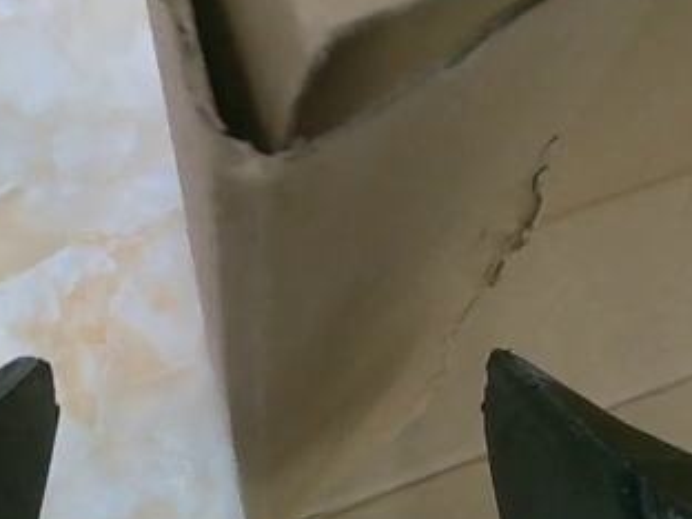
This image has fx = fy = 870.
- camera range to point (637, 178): 266 millimeters.
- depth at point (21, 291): 242 millimeters.
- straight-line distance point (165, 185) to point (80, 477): 88 millimeters.
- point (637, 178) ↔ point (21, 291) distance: 184 millimeters.
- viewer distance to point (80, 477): 231 millimeters.
